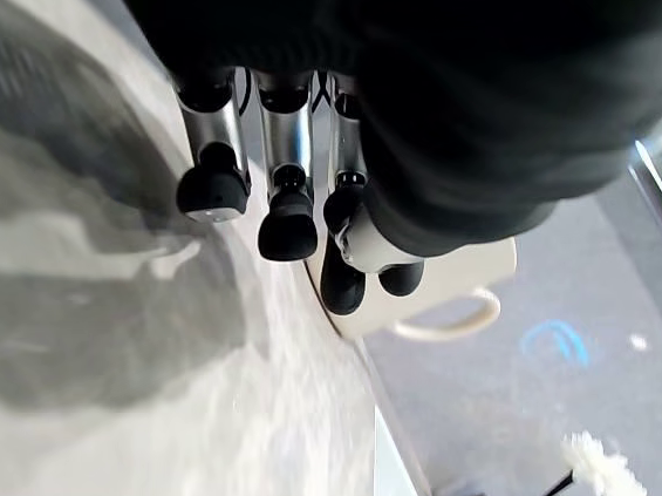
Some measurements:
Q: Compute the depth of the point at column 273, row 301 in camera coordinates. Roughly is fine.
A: 0.17 meters.
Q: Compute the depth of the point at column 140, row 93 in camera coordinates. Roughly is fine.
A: 0.13 meters.
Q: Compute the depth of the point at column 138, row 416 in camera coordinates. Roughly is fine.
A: 0.07 meters.
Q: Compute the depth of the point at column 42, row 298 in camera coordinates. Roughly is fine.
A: 0.06 meters.
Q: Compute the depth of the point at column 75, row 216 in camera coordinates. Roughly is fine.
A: 0.08 meters.
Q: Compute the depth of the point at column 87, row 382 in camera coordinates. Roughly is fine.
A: 0.06 meters.
